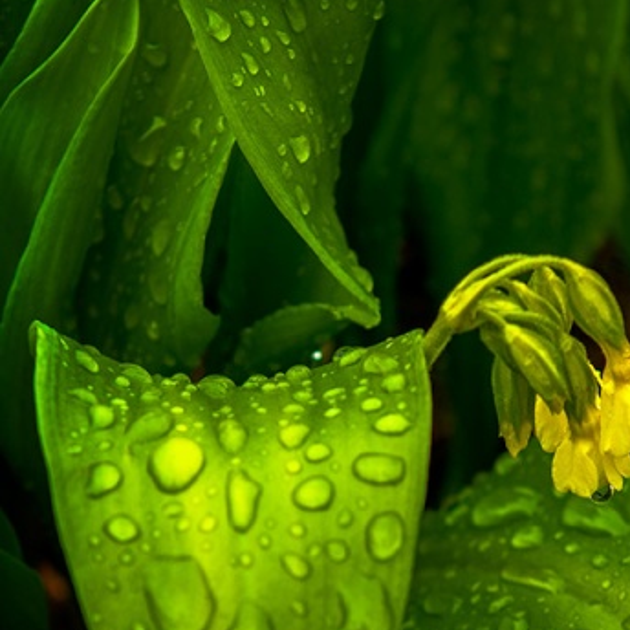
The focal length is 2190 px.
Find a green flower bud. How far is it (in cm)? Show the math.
Position in the image: (511, 407)
Opposite edges: (502, 361), (521, 451)
Apparent span = sqrt((521 - 502)^2 + (451 - 361)^2) = 92 px
True span ≈ 1.2 cm
Depth = focal length * true span / apparent span = 2190 * 1.2 / 92 = 28.6 cm
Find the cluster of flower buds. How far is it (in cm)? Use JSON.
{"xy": [564, 369], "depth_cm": 28.1}
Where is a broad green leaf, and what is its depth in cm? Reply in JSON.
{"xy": [607, 612], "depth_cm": 30.4}
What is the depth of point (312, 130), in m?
0.303
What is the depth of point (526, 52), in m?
0.403
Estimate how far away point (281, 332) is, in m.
0.329
